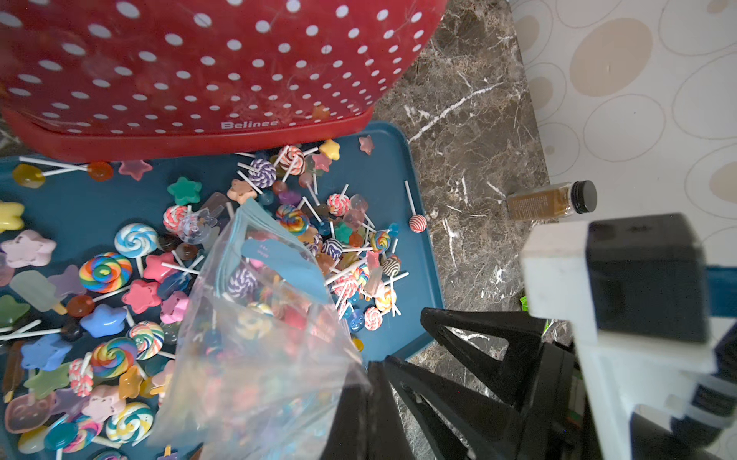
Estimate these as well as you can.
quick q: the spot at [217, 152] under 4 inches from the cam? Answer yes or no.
no
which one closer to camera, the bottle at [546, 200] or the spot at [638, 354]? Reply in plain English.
Comparing the bottle at [546, 200] and the spot at [638, 354], the smaller distance from the camera belongs to the spot at [638, 354].
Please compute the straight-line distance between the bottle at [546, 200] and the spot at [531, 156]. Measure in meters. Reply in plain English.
Between the bottle at [546, 200] and the spot at [531, 156], the distance is 0.133 meters.
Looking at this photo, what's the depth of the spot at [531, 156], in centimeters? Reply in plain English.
From where the picture was taken, the spot at [531, 156] is about 47.3 centimeters away.
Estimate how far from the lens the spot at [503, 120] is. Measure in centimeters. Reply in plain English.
The distance from the camera to the spot at [503, 120] is 44.0 centimeters.
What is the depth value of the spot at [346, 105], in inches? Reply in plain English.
The spot at [346, 105] appears at a camera distance of 8.9 inches.
